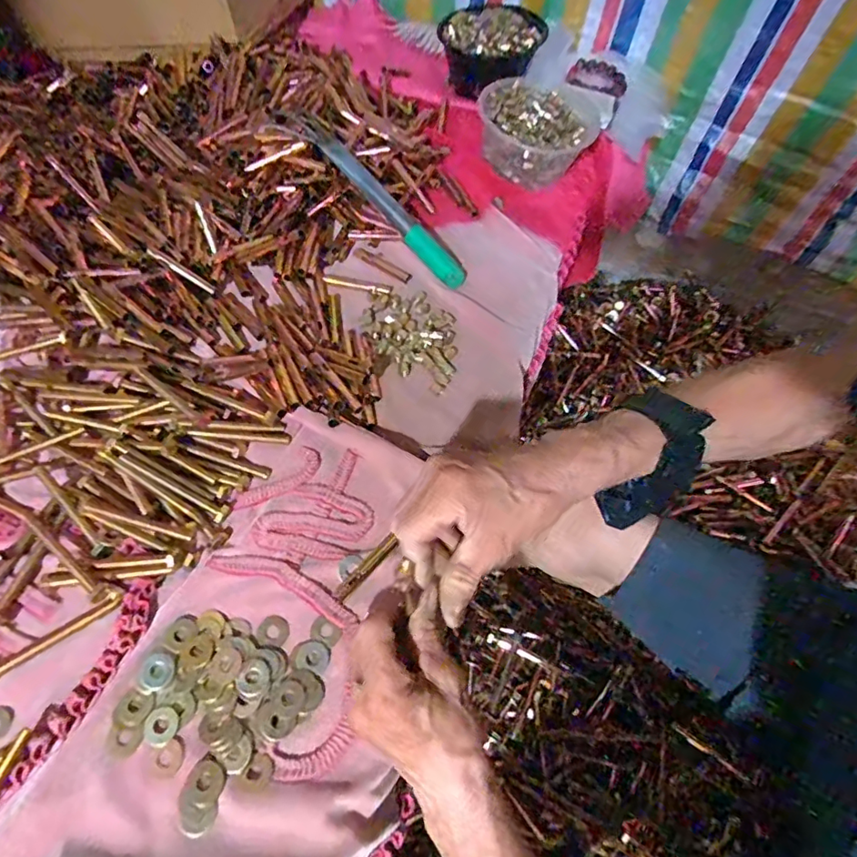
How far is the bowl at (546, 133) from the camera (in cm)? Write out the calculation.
Opposite edges: (481, 132), (601, 132)
Physical size ≈ 16.7 cm
Apparent size = 601 − 481 = 120 px
Focal length ≈ 530 px
Distance = focal length × physical size / apparent size = 530 × 16.7 / 120 = 73.8 cm
